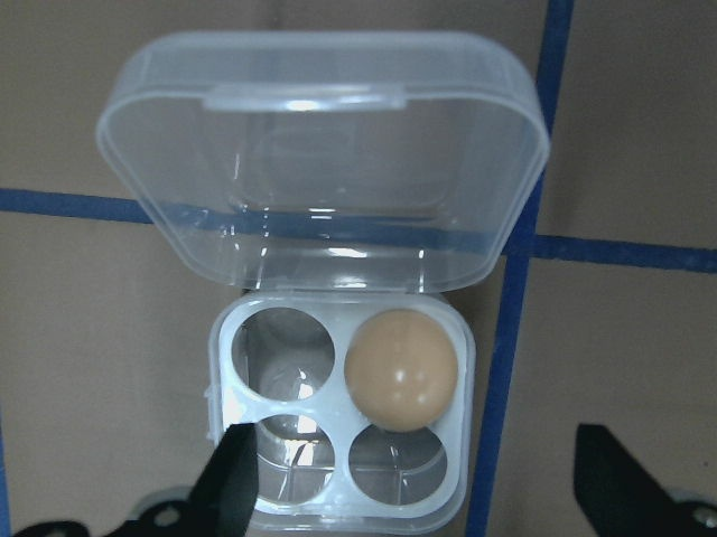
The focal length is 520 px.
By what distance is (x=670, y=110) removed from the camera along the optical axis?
8.26 inches

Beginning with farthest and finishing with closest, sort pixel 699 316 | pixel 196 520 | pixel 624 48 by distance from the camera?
1. pixel 699 316
2. pixel 624 48
3. pixel 196 520

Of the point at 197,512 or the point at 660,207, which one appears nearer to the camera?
the point at 197,512

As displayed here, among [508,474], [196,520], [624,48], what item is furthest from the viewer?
[508,474]

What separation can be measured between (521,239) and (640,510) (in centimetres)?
13.5

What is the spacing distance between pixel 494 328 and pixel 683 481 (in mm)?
121

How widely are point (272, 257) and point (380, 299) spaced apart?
0.182 ft

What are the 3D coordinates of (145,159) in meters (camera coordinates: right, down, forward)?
(-0.092, -0.046, 0.218)

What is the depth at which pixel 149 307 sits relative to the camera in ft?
0.773

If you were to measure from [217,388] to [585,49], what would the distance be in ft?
0.655

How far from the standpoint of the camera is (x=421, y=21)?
0.673ft

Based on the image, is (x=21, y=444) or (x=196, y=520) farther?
(x=21, y=444)

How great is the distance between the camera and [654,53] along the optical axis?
205 millimetres

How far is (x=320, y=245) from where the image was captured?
0.225 meters

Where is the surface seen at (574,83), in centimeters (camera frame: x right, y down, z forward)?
(8.5, -7.5, 20.9)

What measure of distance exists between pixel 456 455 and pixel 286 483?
0.077 metres

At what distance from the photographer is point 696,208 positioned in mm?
218

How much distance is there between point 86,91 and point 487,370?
212mm

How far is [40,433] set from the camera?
0.826 ft

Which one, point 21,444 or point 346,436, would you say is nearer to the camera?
point 346,436

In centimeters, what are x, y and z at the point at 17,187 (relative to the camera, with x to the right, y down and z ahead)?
(-15.1, -3.6, 22.5)

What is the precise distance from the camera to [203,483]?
0.368ft

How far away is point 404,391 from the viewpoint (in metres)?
0.180
